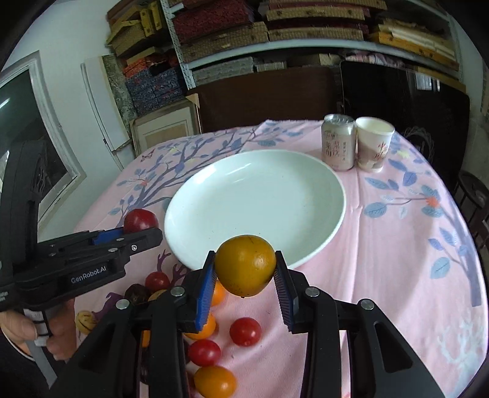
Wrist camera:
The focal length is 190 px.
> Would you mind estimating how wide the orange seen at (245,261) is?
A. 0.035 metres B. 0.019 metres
A.
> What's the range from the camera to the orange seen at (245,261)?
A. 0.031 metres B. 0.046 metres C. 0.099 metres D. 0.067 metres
C.
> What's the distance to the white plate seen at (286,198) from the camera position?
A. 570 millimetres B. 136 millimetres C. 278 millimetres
C.
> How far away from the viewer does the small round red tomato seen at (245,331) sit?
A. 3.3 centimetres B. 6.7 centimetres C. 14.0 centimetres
C.
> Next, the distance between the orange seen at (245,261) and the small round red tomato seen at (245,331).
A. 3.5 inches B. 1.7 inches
A.
